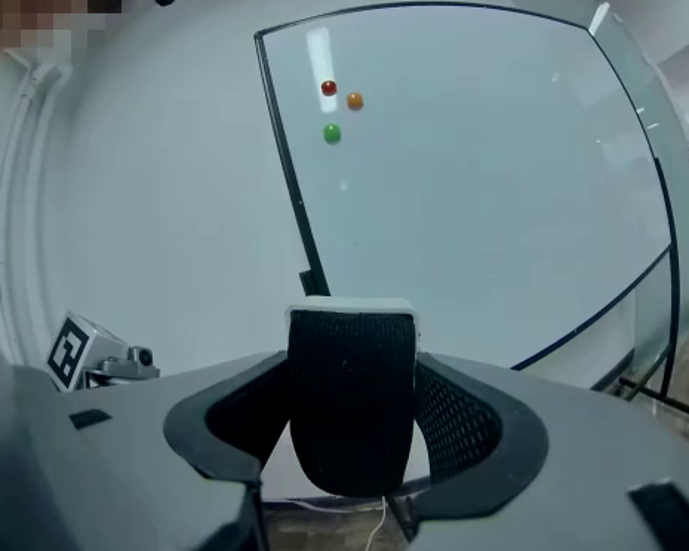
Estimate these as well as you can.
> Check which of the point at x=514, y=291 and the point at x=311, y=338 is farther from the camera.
point at x=514, y=291
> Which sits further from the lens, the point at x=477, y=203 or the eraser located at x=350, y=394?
point at x=477, y=203
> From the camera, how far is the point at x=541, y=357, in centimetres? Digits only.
37.5
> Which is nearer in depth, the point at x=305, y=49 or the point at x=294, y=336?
point at x=294, y=336
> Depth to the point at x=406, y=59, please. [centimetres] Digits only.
32.0
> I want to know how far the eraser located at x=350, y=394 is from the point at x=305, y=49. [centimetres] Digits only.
57.7
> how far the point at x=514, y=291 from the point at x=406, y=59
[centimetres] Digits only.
51.7
